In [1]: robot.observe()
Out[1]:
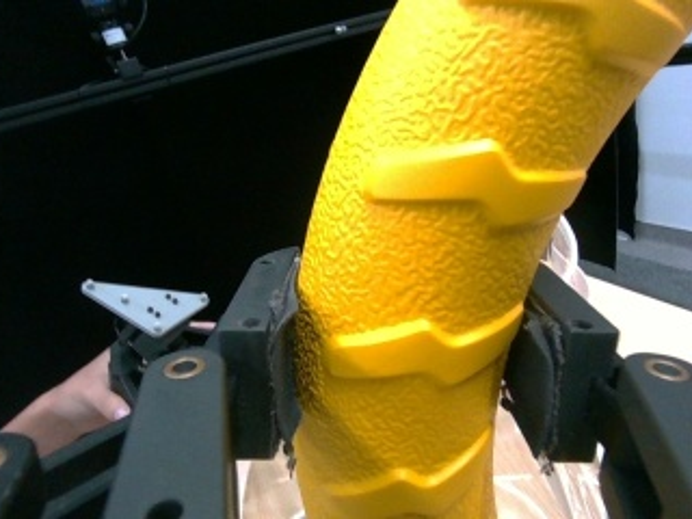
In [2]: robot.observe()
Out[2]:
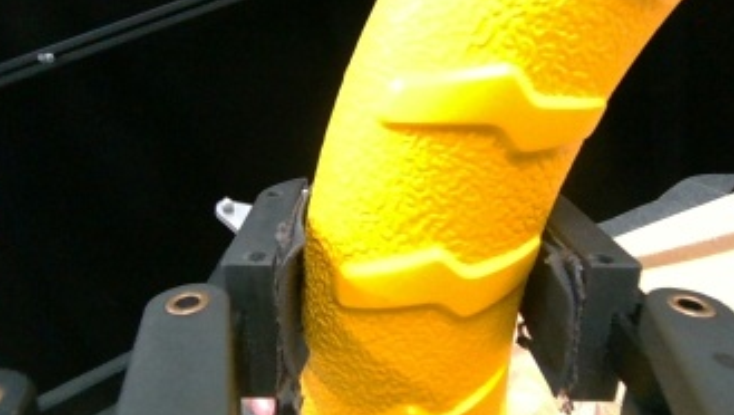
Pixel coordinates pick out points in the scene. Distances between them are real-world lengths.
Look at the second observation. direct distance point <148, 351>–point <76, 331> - 139.4 centimetres
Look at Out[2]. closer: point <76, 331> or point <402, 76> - point <402, 76>
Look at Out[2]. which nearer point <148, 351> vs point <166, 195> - point <148, 351>
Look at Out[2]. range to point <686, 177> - 135.8 centimetres
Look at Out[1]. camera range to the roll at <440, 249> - 7.2 centimetres
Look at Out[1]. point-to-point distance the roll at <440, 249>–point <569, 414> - 3.7 centimetres
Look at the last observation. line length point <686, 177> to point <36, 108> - 163.9 centimetres
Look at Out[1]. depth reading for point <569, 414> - 7.8 centimetres
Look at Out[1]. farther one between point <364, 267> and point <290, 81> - point <290, 81>
